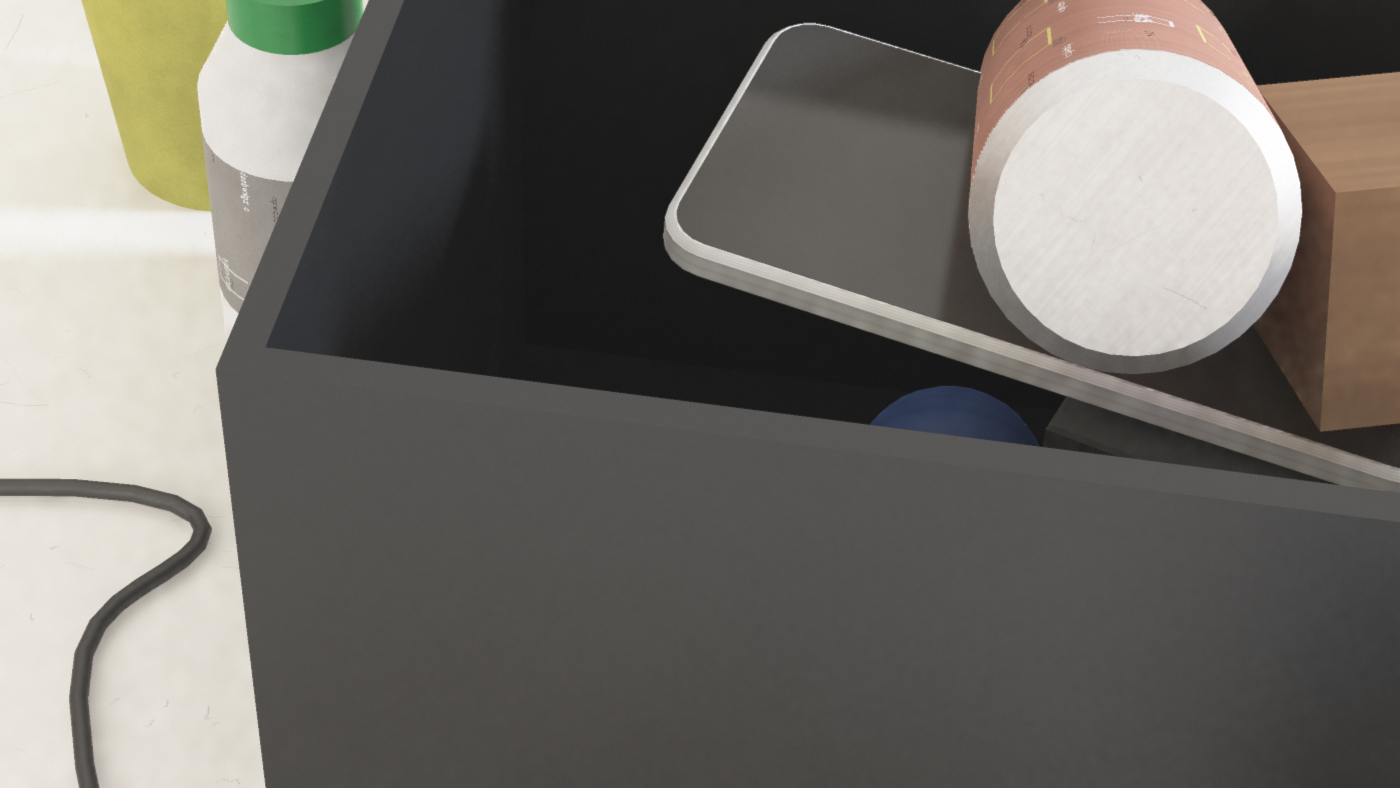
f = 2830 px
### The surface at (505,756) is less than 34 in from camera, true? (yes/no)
yes

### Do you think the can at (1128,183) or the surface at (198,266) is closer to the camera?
can at (1128,183)

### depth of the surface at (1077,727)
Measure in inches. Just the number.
18

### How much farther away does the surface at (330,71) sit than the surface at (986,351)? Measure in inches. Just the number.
4

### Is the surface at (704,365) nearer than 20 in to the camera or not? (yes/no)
no

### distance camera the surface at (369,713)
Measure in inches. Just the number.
19

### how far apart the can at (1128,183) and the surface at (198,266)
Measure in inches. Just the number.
12

